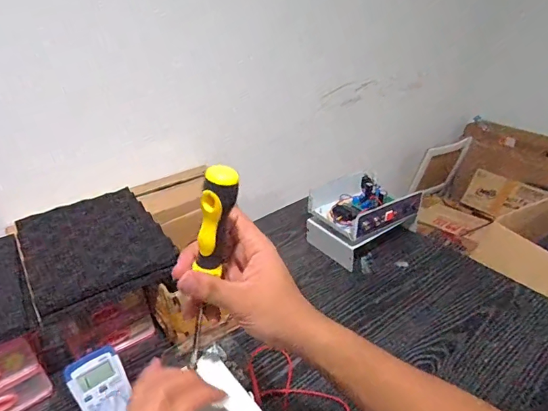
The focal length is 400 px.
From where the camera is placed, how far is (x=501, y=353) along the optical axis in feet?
2.10

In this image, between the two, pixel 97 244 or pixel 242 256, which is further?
pixel 97 244

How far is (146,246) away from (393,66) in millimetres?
1691

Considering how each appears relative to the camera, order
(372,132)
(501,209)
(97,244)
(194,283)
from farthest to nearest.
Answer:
(372,132), (501,209), (97,244), (194,283)

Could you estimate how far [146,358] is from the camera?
24.45 inches

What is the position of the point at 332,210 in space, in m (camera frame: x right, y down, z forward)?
(0.122, 0.010, 0.837)

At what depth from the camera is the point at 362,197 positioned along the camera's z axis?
0.89m

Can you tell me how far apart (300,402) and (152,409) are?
0.33 meters

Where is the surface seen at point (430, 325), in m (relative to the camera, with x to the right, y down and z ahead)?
(0.268, 0.206, 0.685)

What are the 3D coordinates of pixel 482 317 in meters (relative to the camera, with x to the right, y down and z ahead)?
(0.353, 0.190, 0.675)

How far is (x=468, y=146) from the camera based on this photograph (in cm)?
180.7

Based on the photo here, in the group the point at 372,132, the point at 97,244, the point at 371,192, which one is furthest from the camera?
the point at 372,132

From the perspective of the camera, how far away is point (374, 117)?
2110 millimetres

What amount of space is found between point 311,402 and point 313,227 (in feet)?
1.23

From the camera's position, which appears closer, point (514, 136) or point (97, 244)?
point (97, 244)

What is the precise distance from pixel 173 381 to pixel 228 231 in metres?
0.13

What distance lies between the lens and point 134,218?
0.68 meters

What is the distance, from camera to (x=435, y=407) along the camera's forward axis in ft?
1.17

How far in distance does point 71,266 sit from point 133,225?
0.11m

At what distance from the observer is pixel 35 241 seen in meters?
0.63

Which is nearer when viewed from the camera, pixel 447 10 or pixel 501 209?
pixel 447 10

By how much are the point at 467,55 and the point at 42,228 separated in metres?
1.59

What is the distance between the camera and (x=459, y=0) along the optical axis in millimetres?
1412
